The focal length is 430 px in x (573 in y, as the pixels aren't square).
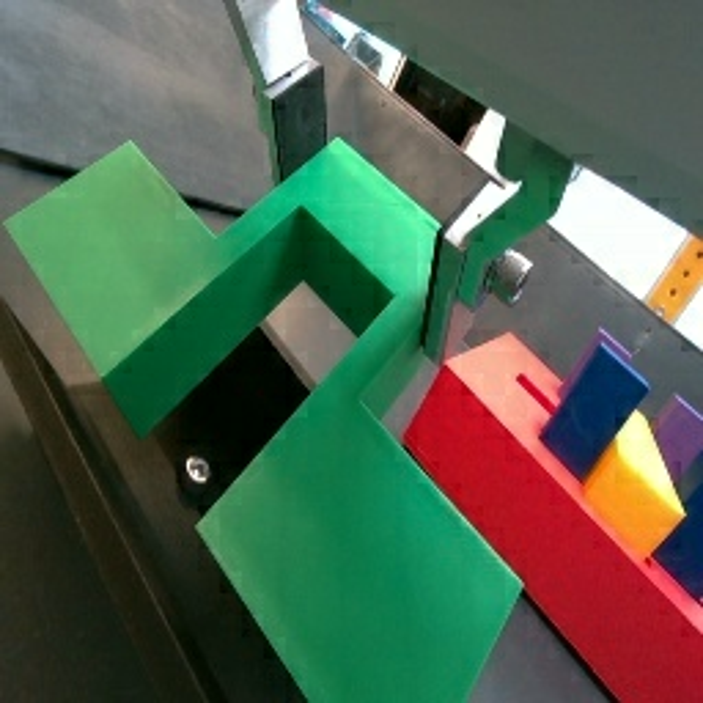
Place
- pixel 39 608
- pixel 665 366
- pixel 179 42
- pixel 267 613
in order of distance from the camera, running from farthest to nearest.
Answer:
pixel 665 366, pixel 179 42, pixel 39 608, pixel 267 613

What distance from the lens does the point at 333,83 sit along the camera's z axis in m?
0.566

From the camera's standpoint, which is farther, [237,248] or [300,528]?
[237,248]

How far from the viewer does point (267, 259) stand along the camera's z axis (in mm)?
148

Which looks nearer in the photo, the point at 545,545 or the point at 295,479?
the point at 295,479

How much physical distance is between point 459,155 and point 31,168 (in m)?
0.474

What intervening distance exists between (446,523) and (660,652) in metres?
0.193

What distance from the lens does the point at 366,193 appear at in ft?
0.503

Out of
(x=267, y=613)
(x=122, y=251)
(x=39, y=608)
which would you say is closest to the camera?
(x=267, y=613)

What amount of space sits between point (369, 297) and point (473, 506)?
159 millimetres

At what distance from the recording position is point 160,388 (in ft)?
0.447

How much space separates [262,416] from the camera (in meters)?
0.182

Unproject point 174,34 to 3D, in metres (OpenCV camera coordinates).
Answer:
(-0.137, -0.192, 0.343)

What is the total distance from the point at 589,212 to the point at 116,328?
604 mm

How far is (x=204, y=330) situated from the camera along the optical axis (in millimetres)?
140

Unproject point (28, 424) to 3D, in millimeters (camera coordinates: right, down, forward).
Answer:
(-111, 19, 149)

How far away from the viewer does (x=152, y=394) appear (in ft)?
0.443

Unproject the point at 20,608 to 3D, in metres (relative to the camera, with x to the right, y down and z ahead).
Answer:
(-0.087, 0.052, 0.114)

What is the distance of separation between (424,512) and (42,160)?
0.894 feet

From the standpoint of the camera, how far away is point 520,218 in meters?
0.097

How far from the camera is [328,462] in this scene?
11.0cm

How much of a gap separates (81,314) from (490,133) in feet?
2.013

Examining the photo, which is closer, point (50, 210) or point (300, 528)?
point (300, 528)
